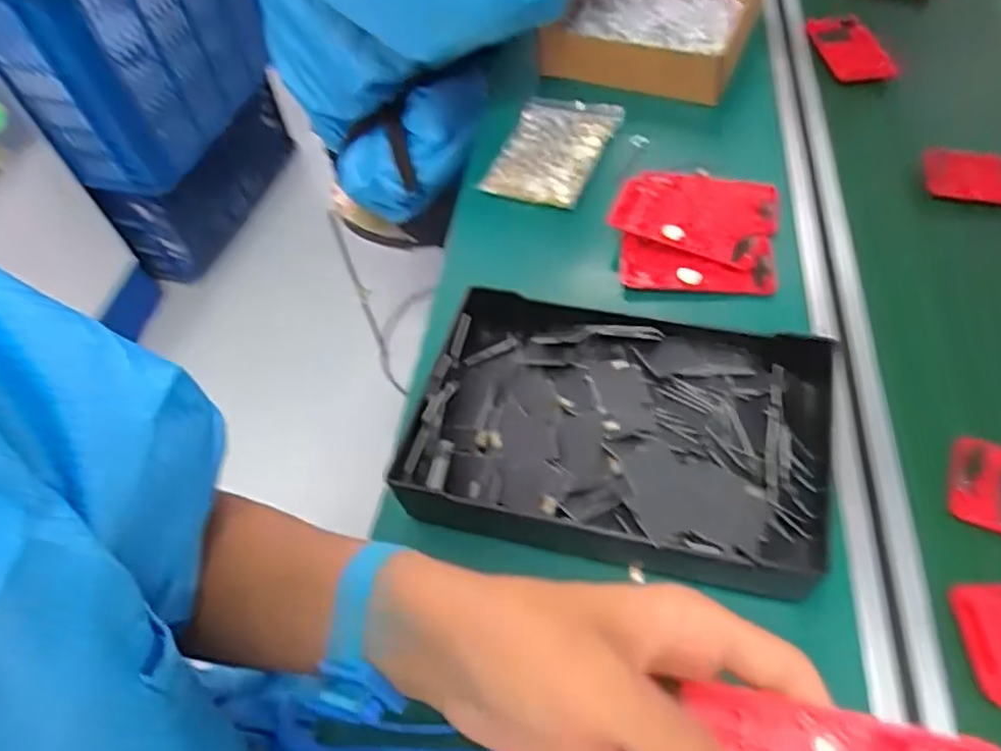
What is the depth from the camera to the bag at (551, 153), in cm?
65.1
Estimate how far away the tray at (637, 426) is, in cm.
42.7
